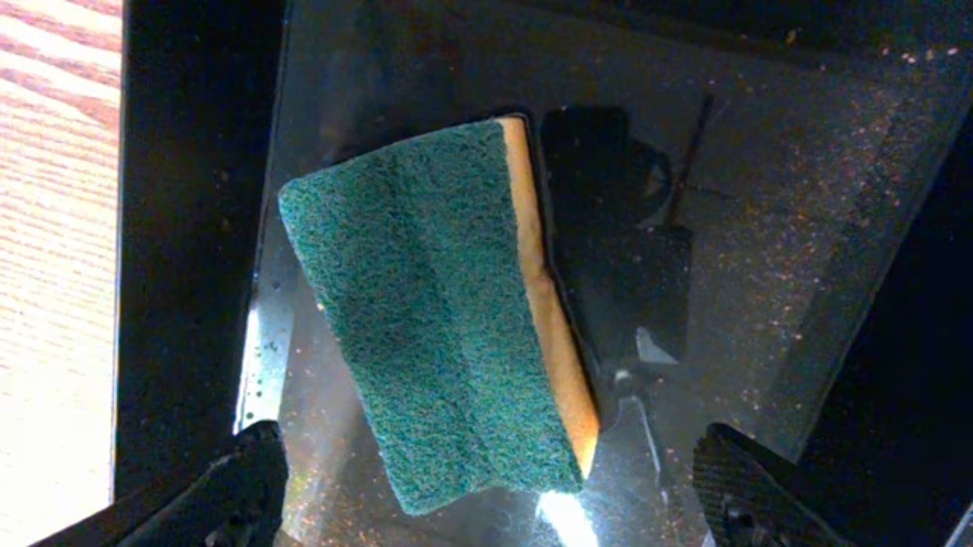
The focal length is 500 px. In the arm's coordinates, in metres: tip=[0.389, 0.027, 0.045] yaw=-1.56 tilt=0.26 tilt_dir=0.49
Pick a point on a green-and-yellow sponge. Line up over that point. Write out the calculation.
Green-and-yellow sponge: at (434, 318)
Going straight down, the gripper lands at: (497, 402)
Gap right in the image ≈ -0.014 m
Gap up in the image ≈ 0.019 m
Image right, in the arm's axes = (cos(yaw), sin(yaw)) = (cos(-1.56), sin(-1.56)) = (0.011, -1.000)
Image up, in the arm's axes = (-sin(yaw), cos(yaw)) = (1.000, 0.011)
Move = gap right × image right + gap up × image up = -0.014 × (0.011, -1.000) + 0.019 × (1.000, 0.011) = (0.019, 0.014) m
Goal = tip + move = (0.389, 0.027) + (0.019, 0.014) = (0.408, 0.041) m
Distance to move = √(0.019² + 0.014²) = 0.024 m
Lined up already (within 0.02 m)? 0.024 ≥ 0.02, so no
